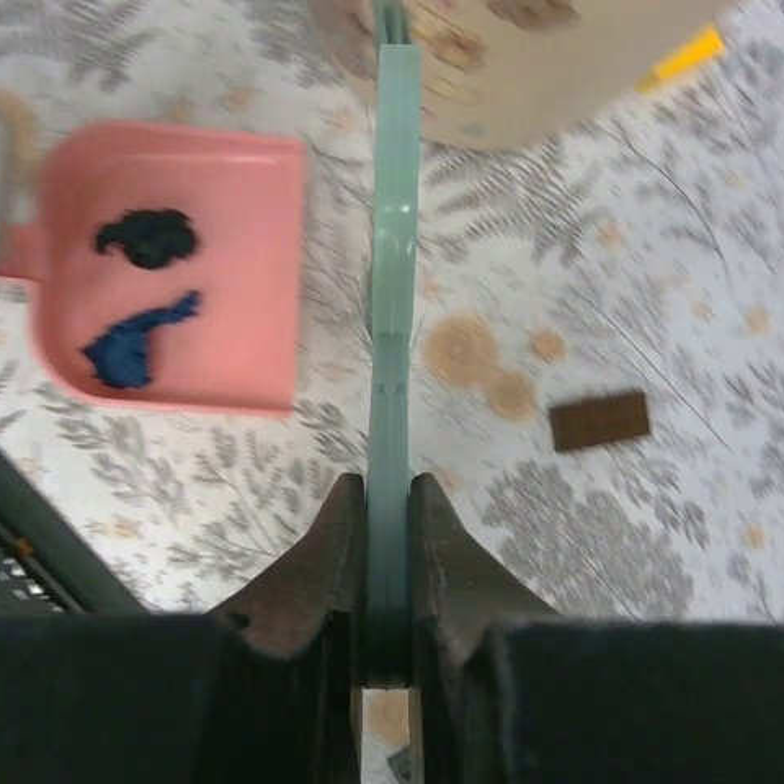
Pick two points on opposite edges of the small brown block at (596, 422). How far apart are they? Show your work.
Real span ≈ 6.1 cm
Edge pixels: (552, 431), (647, 412)
Apparent span = √((647 − 552)² + (431 − 412)²) = 97 px
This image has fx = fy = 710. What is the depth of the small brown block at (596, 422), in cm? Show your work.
Distance from the camera = focal length × real span / apparent span = 710 × 6.1 / 97 = 44.6 cm
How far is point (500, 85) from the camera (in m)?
0.317
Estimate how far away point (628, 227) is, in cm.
44.7
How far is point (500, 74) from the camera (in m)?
0.307
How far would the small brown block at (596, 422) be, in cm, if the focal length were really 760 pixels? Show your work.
Distance from the camera = focal length × real span / apparent span = 760 × 6.1 / 97 = 47.8 cm
